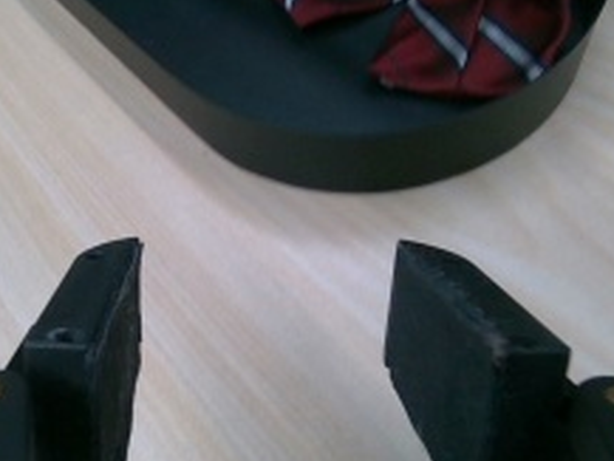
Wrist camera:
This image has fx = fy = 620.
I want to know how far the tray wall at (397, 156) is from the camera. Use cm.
Roughly 18.5 cm.
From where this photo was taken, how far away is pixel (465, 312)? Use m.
Roughly 0.080 m.
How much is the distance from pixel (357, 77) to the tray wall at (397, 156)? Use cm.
Roughly 5.2 cm.
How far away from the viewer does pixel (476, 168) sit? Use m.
Roughly 0.203 m.
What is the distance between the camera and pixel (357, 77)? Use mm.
Roughly 225 mm.
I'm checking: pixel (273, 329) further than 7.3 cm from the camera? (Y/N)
Y.
